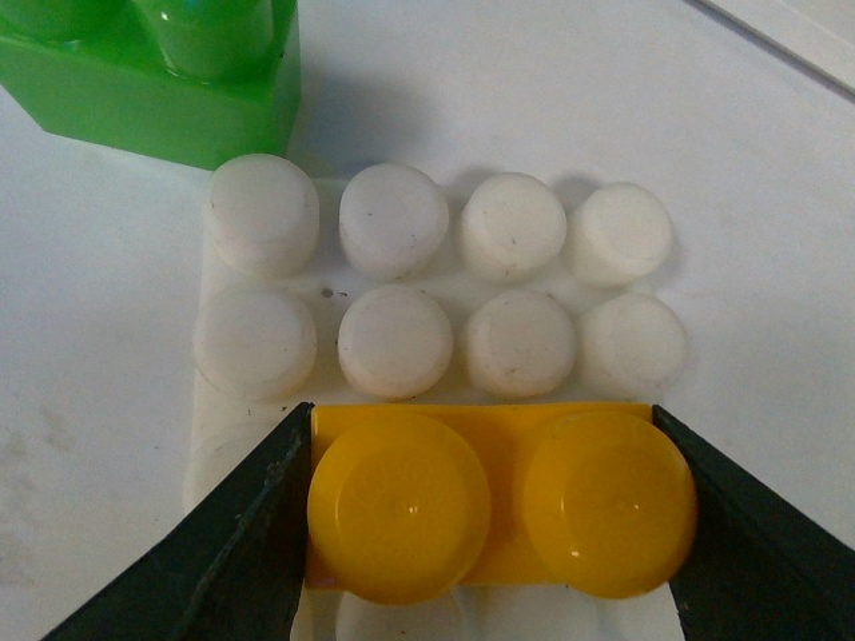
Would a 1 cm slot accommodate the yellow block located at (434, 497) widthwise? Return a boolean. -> False
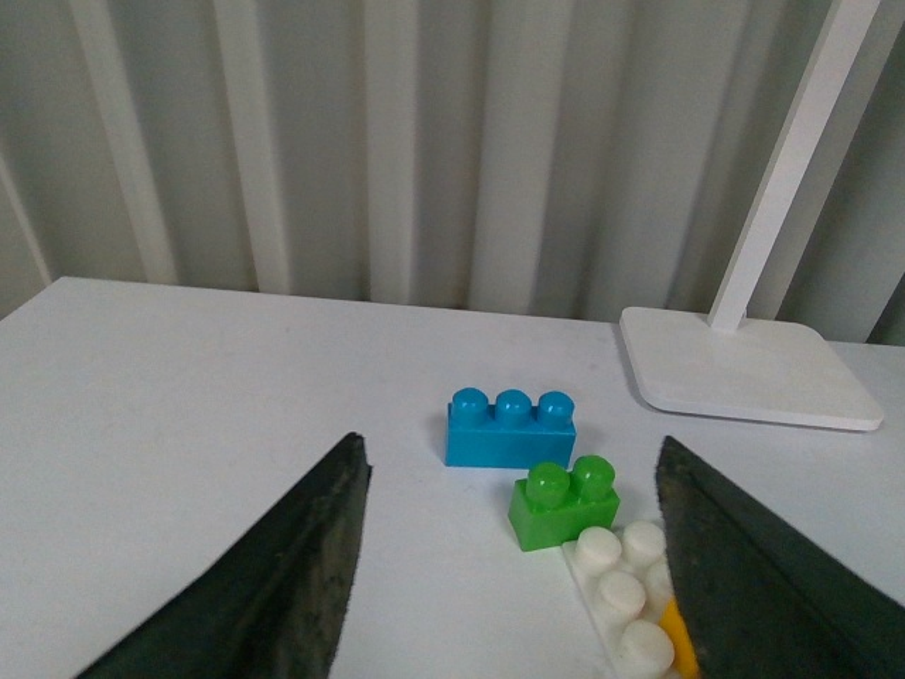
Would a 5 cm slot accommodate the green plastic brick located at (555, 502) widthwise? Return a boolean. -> False
